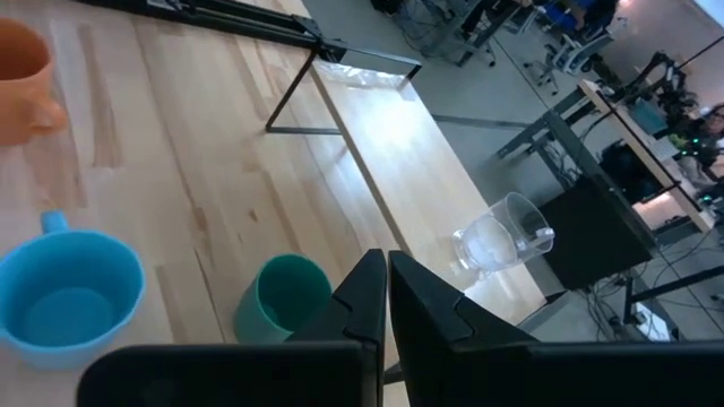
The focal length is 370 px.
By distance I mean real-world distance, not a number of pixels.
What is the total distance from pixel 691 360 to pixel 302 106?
0.661 metres

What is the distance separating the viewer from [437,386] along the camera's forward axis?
0.068m

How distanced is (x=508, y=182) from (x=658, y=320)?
1618mm

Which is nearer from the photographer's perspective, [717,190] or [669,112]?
[717,190]

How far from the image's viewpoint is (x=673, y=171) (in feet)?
7.915

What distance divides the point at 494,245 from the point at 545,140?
3114 millimetres

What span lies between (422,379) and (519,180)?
3.294 m

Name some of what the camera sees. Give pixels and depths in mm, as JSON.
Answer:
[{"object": "green cup", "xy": [283, 296], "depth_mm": 401}, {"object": "orange mug", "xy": [23, 80], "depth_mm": 310}]

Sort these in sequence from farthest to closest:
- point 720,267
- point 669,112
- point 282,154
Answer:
point 669,112 → point 720,267 → point 282,154

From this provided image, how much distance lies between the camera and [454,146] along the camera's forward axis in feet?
9.081

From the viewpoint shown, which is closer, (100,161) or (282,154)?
(100,161)

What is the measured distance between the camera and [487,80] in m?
3.908

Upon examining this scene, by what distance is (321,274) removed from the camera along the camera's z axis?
369 millimetres

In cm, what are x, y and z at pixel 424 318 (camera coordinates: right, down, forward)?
(1.3, 2.3, 7.3)

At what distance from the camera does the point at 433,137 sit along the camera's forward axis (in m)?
0.553

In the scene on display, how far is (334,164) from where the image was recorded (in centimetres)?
62.4

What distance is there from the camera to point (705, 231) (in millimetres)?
2172

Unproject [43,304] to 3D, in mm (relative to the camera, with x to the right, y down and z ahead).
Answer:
(-265, 87, 305)
